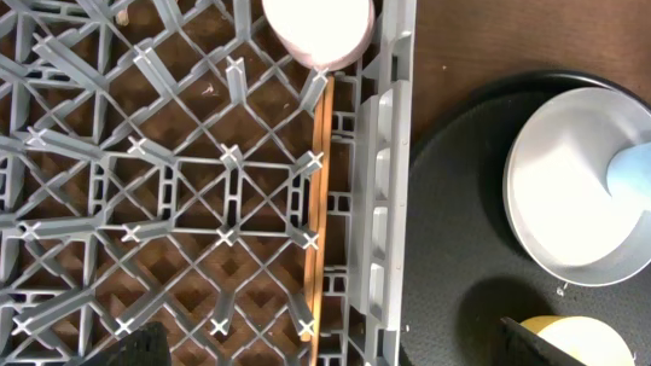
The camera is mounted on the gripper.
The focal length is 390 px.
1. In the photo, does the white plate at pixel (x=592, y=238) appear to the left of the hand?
No.
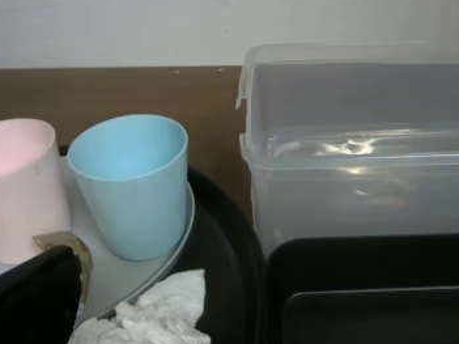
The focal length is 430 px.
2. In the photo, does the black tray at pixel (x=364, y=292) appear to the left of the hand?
No.
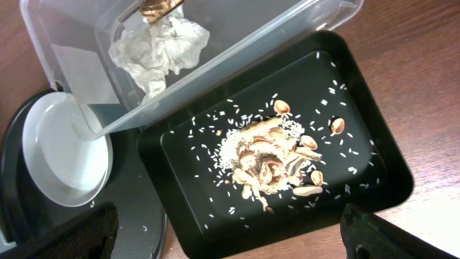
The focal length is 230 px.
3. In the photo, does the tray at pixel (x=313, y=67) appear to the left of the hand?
No.
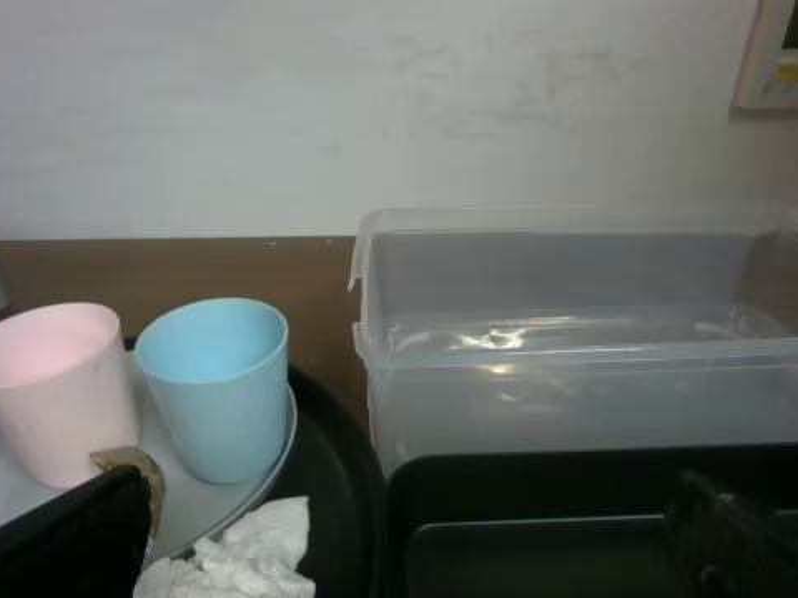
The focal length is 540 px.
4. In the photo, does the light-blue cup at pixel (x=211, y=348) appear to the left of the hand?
Yes.
